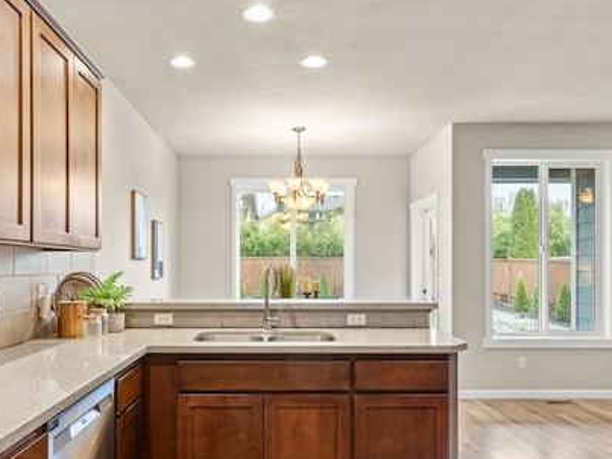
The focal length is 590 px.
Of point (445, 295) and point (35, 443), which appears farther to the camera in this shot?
point (445, 295)

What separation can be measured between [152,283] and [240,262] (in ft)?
5.98

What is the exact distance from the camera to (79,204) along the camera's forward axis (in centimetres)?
269

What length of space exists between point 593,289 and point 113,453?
4.90m

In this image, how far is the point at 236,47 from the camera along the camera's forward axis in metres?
3.70

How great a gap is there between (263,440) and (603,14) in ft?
9.22

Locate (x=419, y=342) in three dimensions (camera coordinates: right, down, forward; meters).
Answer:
(0.54, 0.54, 2.78)

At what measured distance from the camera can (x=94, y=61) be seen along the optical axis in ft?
12.9

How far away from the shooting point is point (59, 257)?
3303 mm

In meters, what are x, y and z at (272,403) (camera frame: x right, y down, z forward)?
(-0.15, 0.80, 2.68)

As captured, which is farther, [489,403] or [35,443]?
[489,403]

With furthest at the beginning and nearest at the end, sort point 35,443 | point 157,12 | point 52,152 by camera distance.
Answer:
point 157,12, point 52,152, point 35,443

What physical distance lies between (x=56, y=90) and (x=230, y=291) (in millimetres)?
5065

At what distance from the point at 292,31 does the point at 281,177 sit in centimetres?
412

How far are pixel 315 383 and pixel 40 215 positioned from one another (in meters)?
1.37

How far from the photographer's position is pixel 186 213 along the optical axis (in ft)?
24.2

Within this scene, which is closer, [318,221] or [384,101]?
[384,101]

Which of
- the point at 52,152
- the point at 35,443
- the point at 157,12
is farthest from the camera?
the point at 157,12

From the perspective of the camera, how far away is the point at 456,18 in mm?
3253

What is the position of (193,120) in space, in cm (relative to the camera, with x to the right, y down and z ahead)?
(-105, -101, 560)

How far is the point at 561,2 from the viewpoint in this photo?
3058mm

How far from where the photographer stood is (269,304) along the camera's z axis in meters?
3.37

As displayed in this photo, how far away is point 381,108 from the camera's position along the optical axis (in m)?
5.18
